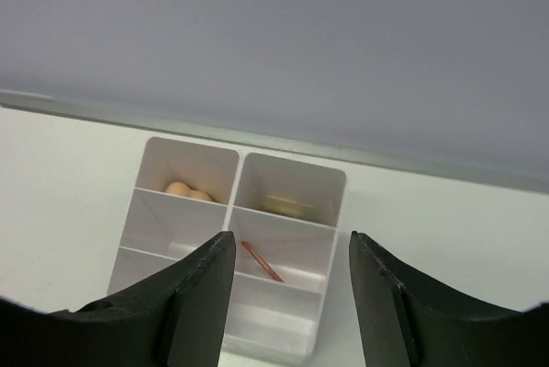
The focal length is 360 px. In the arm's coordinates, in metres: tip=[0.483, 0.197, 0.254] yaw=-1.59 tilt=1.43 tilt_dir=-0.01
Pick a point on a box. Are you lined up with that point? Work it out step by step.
Box: pixel (323, 187)
Going straight down, the gripper lands at: (300, 346)
Gap right in the image ≈ 0.025 m
Gap up in the image ≈ 0.133 m
Image right, in the arm's axes = (cos(yaw), sin(yaw)) = (cos(-1.59), sin(-1.59)) = (-0.019, -1.000)
Image up, in the arm's axes = (-sin(yaw), cos(yaw)) = (1.000, -0.019)
Move = gap right * image right + gap up * image up = 0.025 * (-0.019, -1.000) + 0.133 * (1.000, -0.019) = (0.133, -0.028) m
Goal = tip + move = (0.483, 0.197) + (0.133, -0.028) = (0.616, 0.169) m
Length of the move = sqrt(0.133^2 + (-0.028)^2) = 0.136 m
Lined up (within 0.02 m)? 0.136 >= 0.02, so no
